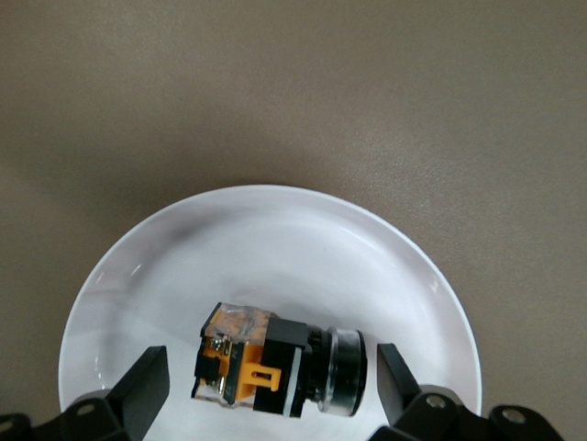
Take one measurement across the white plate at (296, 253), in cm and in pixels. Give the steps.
Physical size ≈ 16.7 cm
Edge pixels: (71, 313), (463, 313)
Apparent size = 463 - 71 = 392 px
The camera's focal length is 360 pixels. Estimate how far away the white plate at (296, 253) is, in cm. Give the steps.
Depth = focal length * physical size / apparent size = 360 * 16.7 / 392 = 15.3 cm
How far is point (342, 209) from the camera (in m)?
0.149
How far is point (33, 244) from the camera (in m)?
0.171
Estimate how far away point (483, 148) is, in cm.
15.8
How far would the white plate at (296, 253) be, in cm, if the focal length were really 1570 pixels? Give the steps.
Depth = focal length * physical size / apparent size = 1570 * 16.7 / 392 = 66.9 cm
